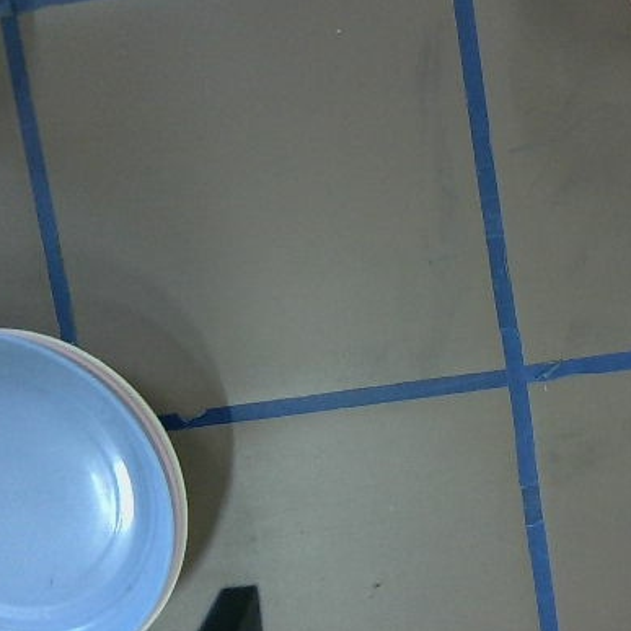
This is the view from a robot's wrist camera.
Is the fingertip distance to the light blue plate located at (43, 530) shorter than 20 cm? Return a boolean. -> false
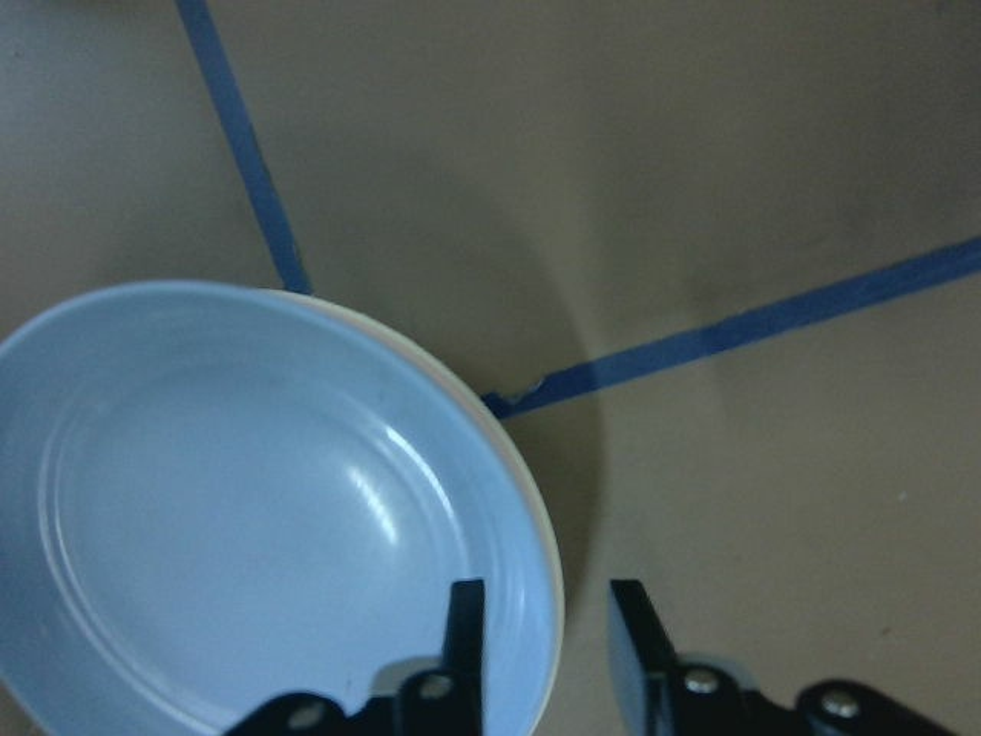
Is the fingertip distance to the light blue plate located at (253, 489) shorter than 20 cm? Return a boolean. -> true
